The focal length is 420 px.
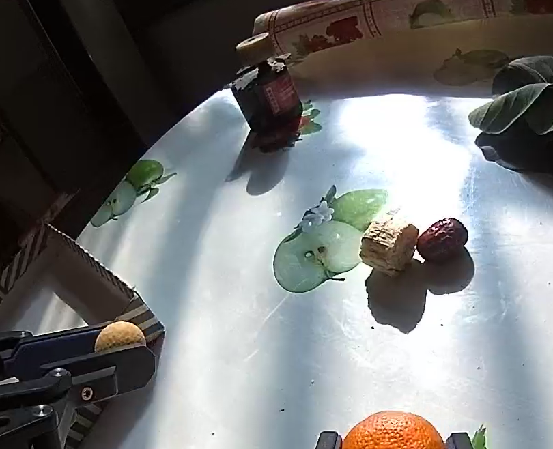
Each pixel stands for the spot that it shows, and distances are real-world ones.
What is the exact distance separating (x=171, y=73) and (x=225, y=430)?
1.987 meters

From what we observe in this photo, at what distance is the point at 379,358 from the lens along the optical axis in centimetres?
18.4

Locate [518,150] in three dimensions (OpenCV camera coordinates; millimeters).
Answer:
(153, -57, 244)

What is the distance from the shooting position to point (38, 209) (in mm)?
1822

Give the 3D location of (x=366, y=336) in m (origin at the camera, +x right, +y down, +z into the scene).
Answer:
(0.043, 0.054, 0.196)

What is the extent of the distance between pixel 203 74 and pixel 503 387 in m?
1.930

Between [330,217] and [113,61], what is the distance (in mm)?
1811

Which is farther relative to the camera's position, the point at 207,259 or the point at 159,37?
the point at 159,37

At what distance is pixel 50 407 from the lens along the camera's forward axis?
106mm

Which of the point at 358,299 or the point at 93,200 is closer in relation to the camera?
the point at 358,299

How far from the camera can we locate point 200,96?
1.966 meters

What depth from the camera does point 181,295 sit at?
11.14 inches

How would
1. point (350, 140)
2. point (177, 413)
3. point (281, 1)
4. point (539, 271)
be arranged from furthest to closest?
point (281, 1) > point (350, 140) > point (177, 413) > point (539, 271)

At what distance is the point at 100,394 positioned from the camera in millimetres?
140

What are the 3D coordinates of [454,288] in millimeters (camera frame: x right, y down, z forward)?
(88, 30, 194)

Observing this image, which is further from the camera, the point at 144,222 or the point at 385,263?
the point at 144,222

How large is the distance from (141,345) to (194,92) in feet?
6.417

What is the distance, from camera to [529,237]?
19.7 cm

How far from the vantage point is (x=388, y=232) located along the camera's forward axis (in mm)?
202

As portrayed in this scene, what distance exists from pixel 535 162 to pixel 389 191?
0.099 metres

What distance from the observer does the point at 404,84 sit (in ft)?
1.278

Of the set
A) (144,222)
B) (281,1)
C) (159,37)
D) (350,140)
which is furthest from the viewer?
(159,37)

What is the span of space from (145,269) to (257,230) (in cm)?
10.1
